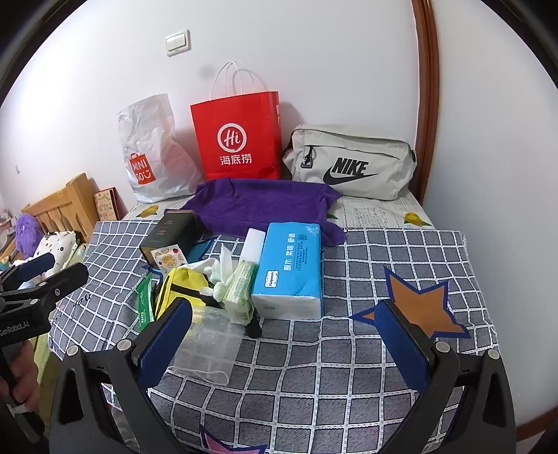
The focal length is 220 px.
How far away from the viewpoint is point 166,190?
1.873 ft

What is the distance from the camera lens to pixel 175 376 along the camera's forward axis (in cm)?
21.6

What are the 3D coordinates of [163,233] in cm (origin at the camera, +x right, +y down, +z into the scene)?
(-22.9, -0.9, 36.6)

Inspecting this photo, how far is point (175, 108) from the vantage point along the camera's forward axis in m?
0.574

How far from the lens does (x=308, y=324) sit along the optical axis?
27.8cm

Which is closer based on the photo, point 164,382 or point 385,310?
point 385,310

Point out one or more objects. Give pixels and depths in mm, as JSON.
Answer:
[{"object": "grey pouch bag", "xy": [352, 161], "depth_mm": 506}, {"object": "folded purple towel", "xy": [257, 205], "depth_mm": 529}, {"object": "grey checked cloth", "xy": [348, 366], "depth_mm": 213}]

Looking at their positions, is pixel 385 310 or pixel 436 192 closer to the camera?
pixel 385 310

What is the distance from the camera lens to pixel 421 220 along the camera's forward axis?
0.459 metres

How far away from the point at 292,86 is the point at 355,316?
633 mm

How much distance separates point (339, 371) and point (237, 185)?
1.741 ft

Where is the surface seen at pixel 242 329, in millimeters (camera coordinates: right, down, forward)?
(-56, 126, 275)

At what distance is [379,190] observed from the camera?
1.706ft

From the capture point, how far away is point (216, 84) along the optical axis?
0.532m

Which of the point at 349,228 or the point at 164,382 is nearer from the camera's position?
the point at 164,382

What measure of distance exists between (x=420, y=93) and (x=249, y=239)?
71.9 cm

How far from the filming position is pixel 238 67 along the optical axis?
1.641ft

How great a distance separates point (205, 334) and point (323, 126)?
0.545m
